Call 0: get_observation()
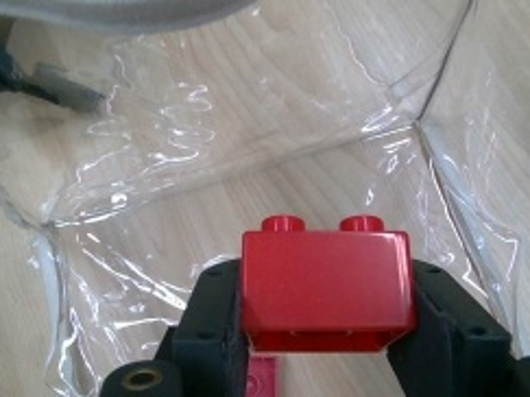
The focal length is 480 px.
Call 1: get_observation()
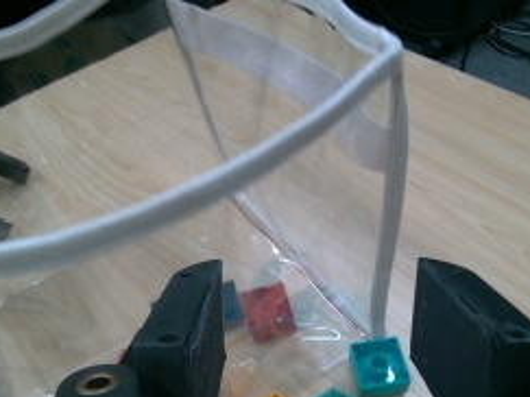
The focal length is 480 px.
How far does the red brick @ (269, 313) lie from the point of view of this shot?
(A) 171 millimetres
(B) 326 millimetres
(B)
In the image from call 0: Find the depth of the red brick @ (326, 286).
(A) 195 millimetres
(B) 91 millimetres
(B)
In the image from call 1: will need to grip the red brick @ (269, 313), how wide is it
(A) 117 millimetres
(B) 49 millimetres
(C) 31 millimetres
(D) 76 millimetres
(C)
